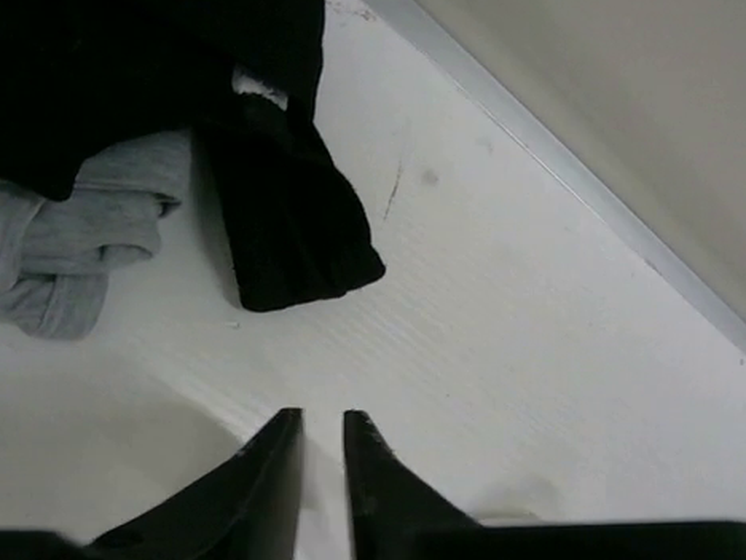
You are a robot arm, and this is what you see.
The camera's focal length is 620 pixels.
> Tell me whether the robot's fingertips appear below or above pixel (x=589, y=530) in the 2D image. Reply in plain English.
In the 2D image, the robot's fingertips are above pixel (x=589, y=530).
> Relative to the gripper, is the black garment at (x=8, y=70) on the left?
Yep.
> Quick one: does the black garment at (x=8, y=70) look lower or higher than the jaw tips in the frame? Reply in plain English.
The black garment at (x=8, y=70) is higher in the frame.
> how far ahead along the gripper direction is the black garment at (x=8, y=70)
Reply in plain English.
Approximately 2.7 in.
